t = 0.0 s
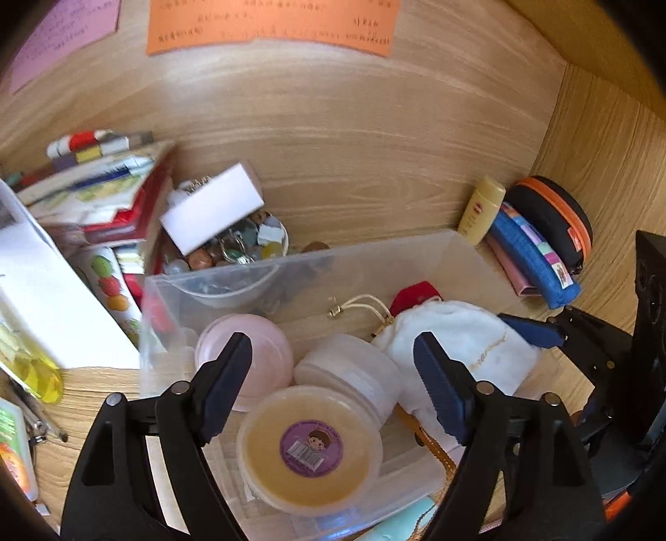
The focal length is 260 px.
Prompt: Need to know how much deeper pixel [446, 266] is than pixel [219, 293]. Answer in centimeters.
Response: 6.8

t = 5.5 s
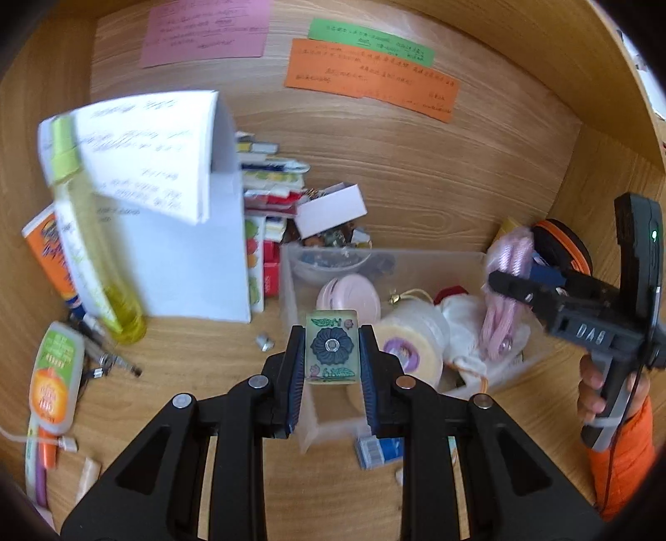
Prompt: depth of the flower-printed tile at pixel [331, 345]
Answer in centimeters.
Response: 11.1

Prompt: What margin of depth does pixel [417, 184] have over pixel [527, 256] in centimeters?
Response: 16.1

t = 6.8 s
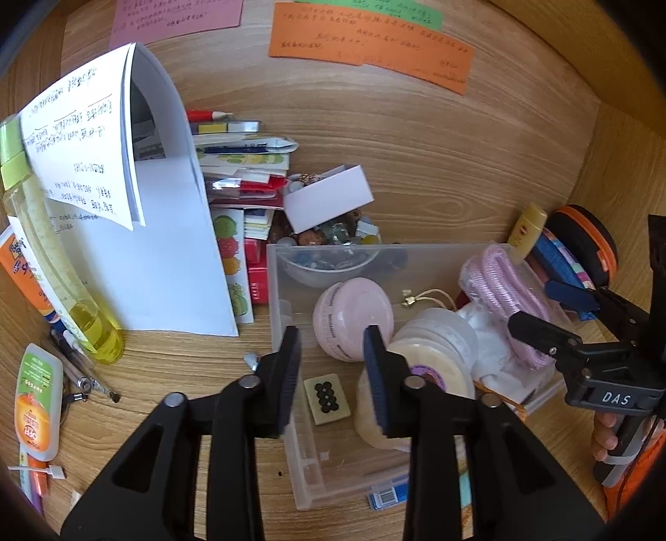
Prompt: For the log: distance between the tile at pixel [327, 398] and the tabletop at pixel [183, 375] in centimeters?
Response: 11.8

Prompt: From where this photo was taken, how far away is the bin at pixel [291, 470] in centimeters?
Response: 7.8

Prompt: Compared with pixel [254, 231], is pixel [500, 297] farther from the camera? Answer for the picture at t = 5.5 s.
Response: No

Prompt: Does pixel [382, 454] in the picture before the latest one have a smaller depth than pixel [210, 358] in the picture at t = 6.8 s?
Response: Yes

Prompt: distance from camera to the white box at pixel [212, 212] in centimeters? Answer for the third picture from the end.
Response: 15.6

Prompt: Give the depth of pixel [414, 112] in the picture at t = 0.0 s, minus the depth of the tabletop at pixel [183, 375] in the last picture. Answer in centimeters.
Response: 4.9

